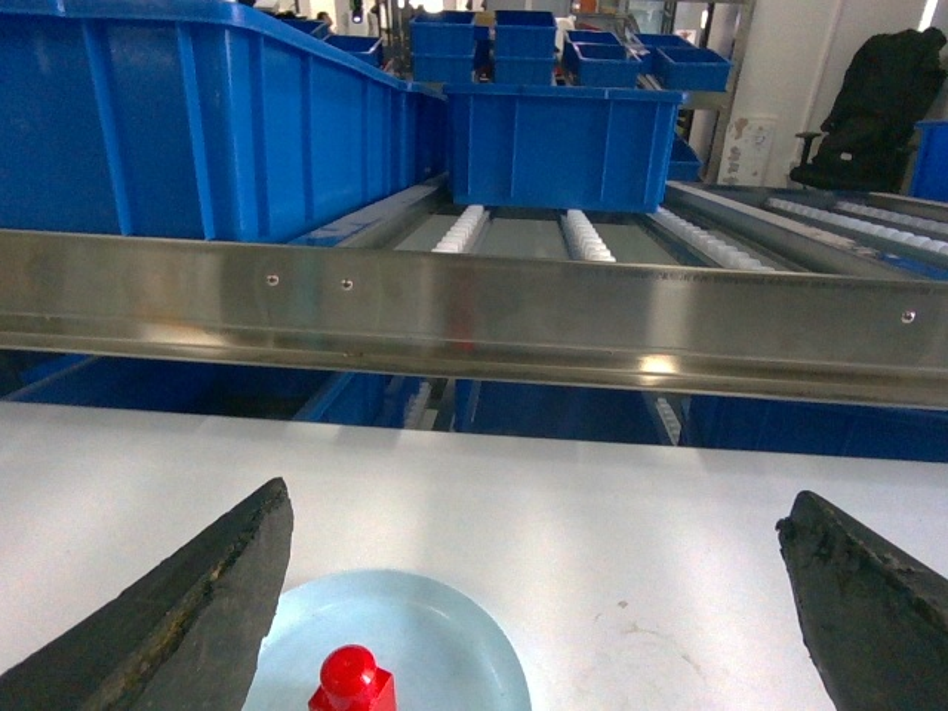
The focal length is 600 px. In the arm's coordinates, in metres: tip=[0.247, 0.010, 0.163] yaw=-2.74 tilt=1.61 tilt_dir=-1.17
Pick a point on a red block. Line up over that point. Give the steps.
Red block: at (353, 683)
Going straight down, the gripper lands: below the image
Error right in the image ≈ -0.067 m
Error up in the image ≈ 0.093 m
Image right, in the arm's axes = (cos(yaw), sin(yaw)) = (cos(-2.74), sin(-2.74)) = (-0.920, -0.391)
Image up, in the arm's axes = (-sin(yaw), cos(yaw)) = (0.391, -0.920)
Move = error right × image right + error up × image up = -0.067 × (-0.920, -0.391) + 0.093 × (0.391, -0.920) = (0.098, -0.059) m
New position = tip + move = (0.247, 0.010) + (0.098, -0.059) = (0.345, -0.049) m
Length of the move = √(0.098² + (-0.059)²) = 0.114 m
Lined up already (within 0.02 m)? 0.114 ≥ 0.02, so no
